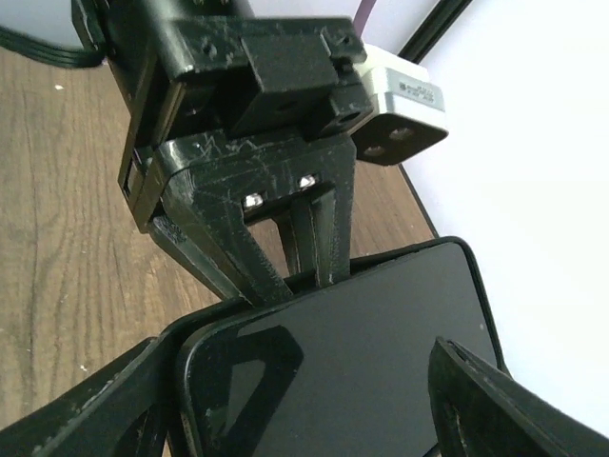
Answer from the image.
(1) What distance separates the surface at (x=407, y=252) from the camera?
Solution: 159 millimeters
(2) In the actual world, the surface at (x=488, y=105) is how far from the black phone case at (x=362, y=351)?
Solution: 548 millimeters
(3) Give me the depth of the black phone case at (x=362, y=351).
Solution: 126 millimeters
